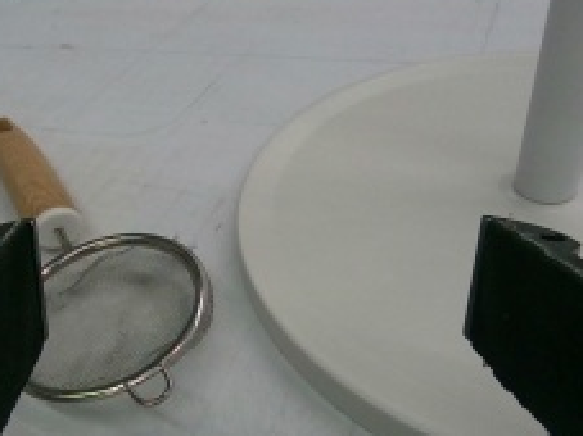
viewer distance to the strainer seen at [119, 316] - 18.6 centimeters
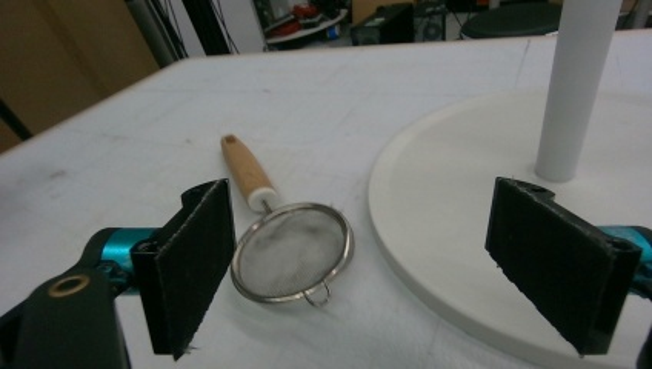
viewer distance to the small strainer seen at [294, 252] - 19.9 centimeters
